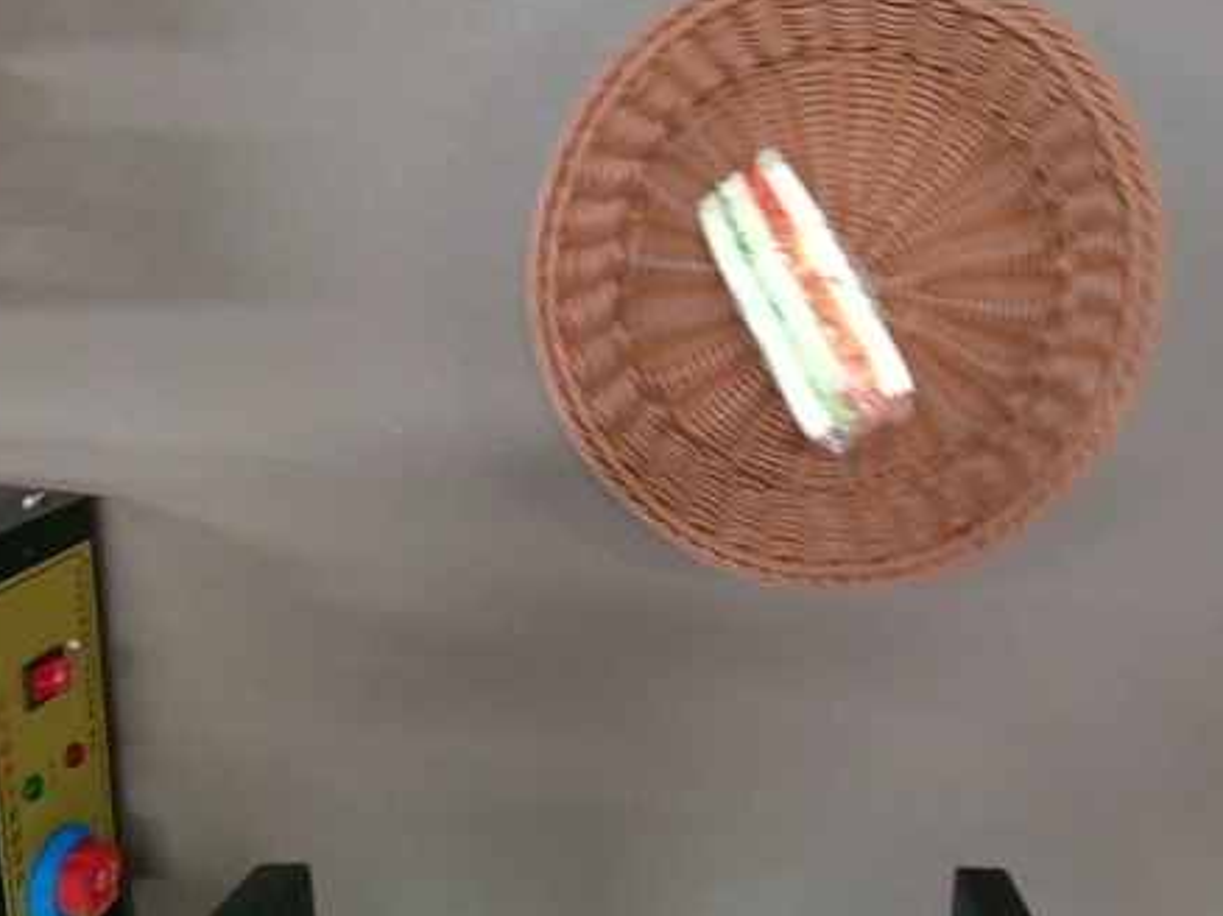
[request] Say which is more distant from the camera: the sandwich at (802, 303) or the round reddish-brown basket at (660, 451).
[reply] the round reddish-brown basket
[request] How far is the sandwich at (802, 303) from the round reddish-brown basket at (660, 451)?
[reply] 12.6cm
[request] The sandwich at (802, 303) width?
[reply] 5.2cm
